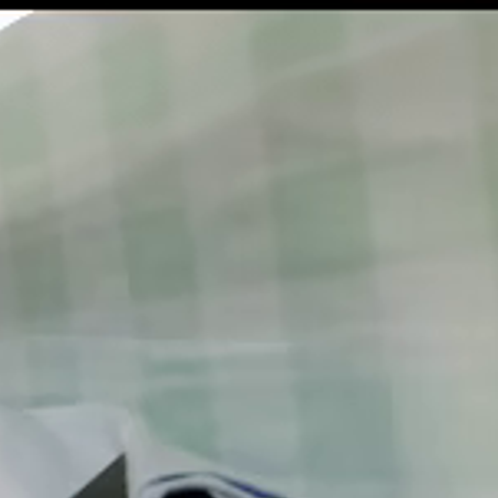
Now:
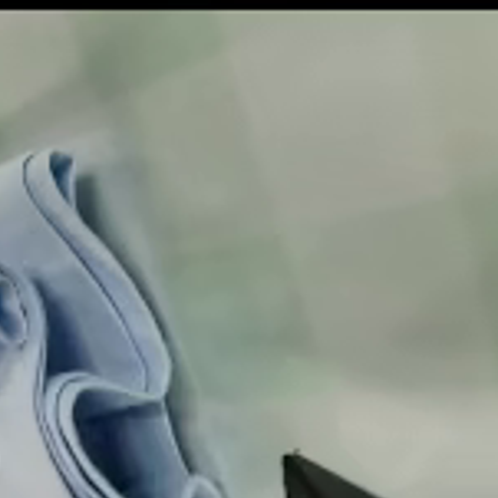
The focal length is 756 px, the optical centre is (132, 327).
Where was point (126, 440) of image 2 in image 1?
out of view
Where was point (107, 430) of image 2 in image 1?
out of view
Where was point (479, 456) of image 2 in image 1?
out of view
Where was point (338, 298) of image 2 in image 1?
out of view
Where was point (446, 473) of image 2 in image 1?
out of view
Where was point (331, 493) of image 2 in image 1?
on the gripper
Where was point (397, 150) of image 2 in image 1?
out of view
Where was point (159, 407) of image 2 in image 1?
out of view
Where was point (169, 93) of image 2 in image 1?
out of view
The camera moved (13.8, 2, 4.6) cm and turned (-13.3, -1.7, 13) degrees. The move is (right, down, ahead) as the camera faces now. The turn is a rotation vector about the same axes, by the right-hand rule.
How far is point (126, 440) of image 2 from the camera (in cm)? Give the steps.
Match in image 1: out of view, so can't triangulate
Estimated depth ~ 22.6 cm
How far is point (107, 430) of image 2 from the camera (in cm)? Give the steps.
Match in image 1: out of view, so can't triangulate
Estimated depth ~ 22.6 cm
